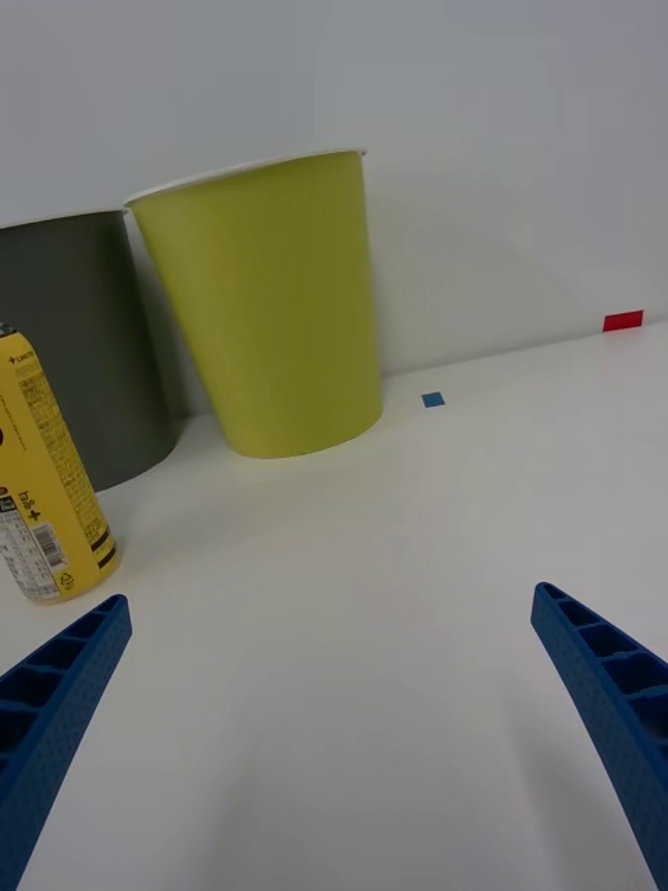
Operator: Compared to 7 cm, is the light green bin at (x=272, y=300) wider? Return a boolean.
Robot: True
